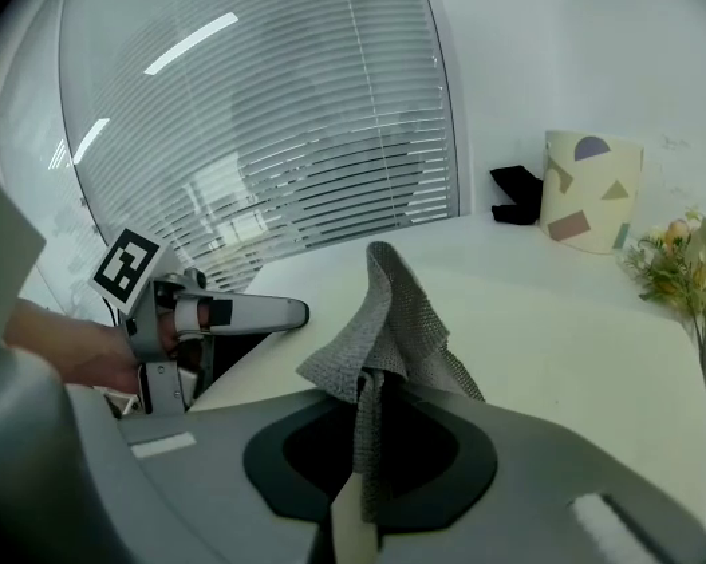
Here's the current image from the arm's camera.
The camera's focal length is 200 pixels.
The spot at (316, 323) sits 180 millimetres from the camera.
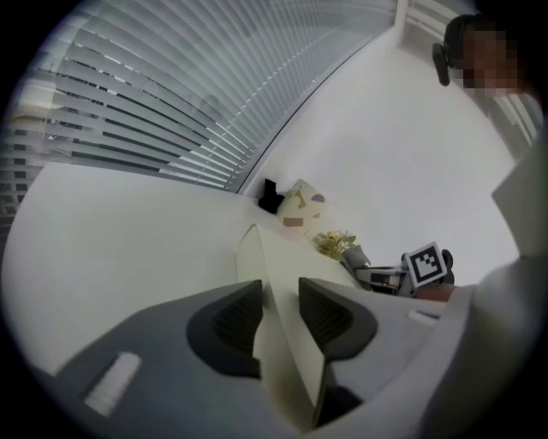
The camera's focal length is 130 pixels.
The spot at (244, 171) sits 447 millimetres from the camera.
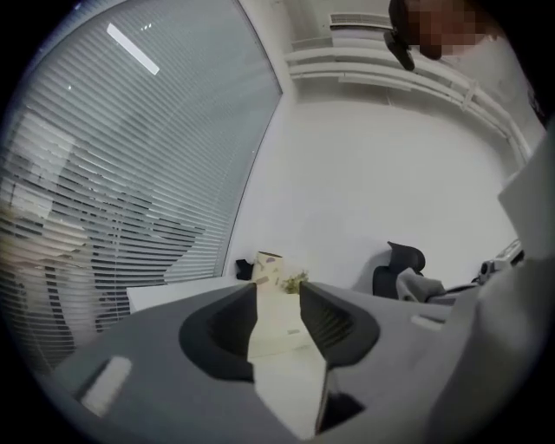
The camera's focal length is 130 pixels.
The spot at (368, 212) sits 765 millimetres from the camera.
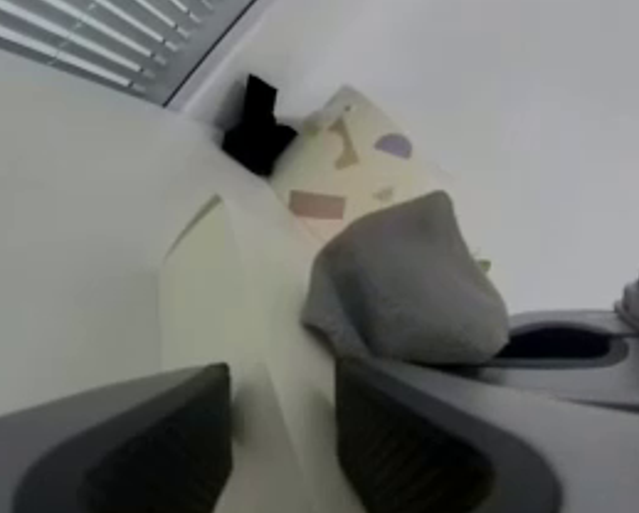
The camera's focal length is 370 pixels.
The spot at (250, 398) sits 120 millimetres from the camera.
